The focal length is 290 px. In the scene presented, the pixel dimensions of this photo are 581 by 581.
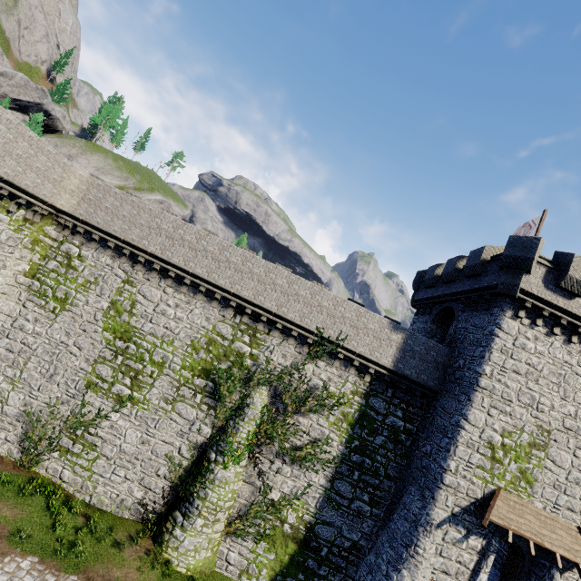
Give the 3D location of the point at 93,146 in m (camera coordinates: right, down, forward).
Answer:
(-34.99, -25.62, 51.72)

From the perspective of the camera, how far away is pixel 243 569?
15.6m

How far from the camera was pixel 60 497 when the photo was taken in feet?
48.9

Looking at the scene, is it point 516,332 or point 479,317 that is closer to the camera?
point 516,332

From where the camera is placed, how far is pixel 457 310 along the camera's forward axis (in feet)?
61.4

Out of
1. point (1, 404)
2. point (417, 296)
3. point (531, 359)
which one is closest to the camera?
point (531, 359)

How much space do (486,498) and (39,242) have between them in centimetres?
2734

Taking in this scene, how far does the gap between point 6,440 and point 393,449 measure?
21426 mm

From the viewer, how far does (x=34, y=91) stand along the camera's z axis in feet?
140

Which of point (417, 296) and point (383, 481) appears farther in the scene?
point (417, 296)

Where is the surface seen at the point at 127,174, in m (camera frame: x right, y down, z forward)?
(-30.34, -21.55, 54.09)

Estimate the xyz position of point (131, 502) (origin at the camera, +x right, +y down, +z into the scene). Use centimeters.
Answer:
(-863, 1148, 1573)

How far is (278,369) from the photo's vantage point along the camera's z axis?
670 inches

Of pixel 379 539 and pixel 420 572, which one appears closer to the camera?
pixel 420 572

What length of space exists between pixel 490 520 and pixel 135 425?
1809 centimetres

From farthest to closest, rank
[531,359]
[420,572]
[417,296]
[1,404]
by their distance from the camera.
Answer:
[417,296] > [1,404] > [531,359] > [420,572]

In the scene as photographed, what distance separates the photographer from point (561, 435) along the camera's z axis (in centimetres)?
1445

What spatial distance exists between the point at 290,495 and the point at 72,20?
10933 cm

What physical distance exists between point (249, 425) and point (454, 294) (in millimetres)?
15304

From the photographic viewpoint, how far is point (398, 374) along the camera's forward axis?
16.9m

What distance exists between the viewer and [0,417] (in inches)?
626

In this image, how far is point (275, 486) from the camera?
16219 millimetres

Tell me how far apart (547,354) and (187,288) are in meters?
19.8
